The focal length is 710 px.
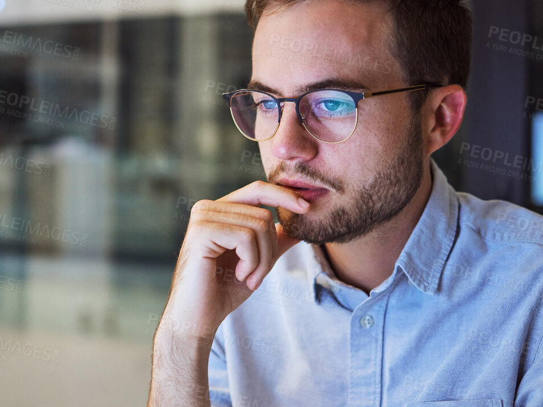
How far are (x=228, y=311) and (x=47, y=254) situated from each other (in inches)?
102

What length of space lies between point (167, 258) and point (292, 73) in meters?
2.23

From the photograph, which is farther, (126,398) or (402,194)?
(126,398)

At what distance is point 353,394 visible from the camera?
1.30 metres

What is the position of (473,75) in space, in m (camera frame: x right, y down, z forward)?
(0.55, -0.35, 1.98)

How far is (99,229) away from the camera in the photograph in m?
3.58

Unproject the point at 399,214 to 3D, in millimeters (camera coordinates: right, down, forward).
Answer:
(254, 22, 1429)

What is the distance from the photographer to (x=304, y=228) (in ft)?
4.43

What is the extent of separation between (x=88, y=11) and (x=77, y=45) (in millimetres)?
173

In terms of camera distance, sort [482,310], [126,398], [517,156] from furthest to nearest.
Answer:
[126,398], [517,156], [482,310]

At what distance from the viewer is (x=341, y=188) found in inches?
53.1

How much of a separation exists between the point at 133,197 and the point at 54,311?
77 centimetres

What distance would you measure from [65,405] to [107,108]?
5.02 ft

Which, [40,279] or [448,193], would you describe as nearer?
[448,193]

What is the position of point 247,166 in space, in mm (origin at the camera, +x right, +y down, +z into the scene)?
(-110, -165, 3241)

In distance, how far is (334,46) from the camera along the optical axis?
1332 millimetres

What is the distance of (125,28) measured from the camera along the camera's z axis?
3481 mm

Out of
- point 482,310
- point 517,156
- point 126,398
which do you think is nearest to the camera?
point 482,310

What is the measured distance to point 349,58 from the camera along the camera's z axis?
1336 millimetres

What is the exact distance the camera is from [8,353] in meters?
3.69

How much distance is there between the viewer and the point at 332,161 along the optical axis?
1.35 metres

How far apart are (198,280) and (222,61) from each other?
2.14 m

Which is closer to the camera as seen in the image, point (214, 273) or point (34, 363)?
point (214, 273)
